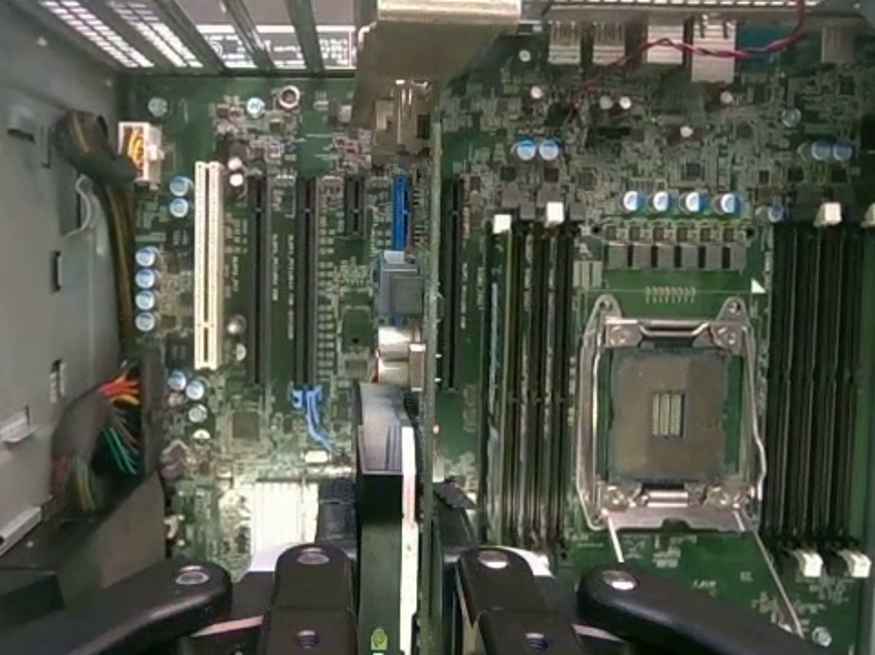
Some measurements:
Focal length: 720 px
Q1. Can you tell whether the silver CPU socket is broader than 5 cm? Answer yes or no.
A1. yes

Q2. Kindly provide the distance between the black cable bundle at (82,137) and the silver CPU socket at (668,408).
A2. ~25.9 cm

